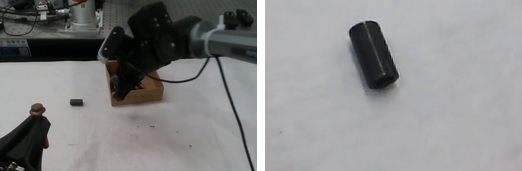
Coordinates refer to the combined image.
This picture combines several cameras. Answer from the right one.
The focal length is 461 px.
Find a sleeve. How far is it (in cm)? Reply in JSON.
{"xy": [374, 53], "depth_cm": 22.3}
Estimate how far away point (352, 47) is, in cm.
23.7
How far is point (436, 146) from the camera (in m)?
0.232
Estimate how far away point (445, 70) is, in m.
0.246
